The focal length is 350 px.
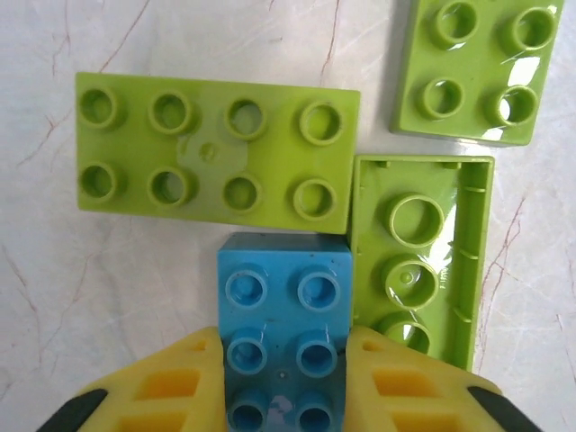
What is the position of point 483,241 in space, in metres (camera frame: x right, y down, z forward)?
(0.048, 0.006, 0.084)

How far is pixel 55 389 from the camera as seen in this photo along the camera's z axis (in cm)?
11.3

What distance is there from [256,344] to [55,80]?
8.9 centimetres

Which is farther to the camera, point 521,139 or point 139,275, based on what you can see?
point 139,275

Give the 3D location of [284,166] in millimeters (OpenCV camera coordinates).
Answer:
(0, -11, 77)

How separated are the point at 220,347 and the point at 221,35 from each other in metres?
0.078

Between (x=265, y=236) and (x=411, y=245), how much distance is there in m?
0.037

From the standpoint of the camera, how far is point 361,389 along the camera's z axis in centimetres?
6.3

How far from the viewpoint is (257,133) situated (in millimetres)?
75

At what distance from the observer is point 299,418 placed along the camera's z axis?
82mm

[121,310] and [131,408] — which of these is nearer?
[131,408]

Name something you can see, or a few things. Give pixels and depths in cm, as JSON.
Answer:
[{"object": "blue brick", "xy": [283, 298], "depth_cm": 8.2}]

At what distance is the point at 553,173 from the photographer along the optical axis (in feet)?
0.303

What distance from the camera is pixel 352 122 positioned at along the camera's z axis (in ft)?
0.246

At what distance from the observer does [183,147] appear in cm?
7.8

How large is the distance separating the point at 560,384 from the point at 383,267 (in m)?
0.066

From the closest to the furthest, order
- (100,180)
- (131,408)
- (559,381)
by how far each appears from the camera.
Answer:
1. (131,408)
2. (100,180)
3. (559,381)

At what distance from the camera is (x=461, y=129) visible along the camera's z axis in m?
0.082
